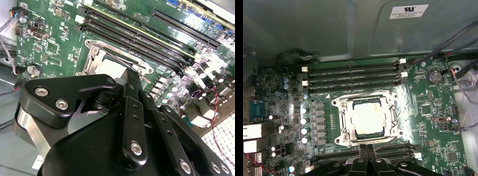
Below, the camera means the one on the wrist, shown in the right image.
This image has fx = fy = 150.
For the cpu cover seen at (392, 118) versus the spot at (303, 14), closer to the camera is the spot at (303, 14).
For the thin locking lever seen at (384, 144) versus the spot at (368, 15), closer to the camera is the spot at (368, 15).
For the spot at (284, 33) versus the spot at (286, 135), closer to the camera is the spot at (284, 33).
The camera sees the green circuit board seen at (434, 121) at a depth of 8.7 inches.
The z-distance from the camera to the spot at (256, 111) is 7.9 inches.
From the lens, the spot at (436, 83) is about 8.8 inches away.
The depth of the spot at (384, 54) is 8.8 inches.
A string stretched from the cpu cover seen at (392, 118) to the spot at (303, 14) would measure 6.7 inches.
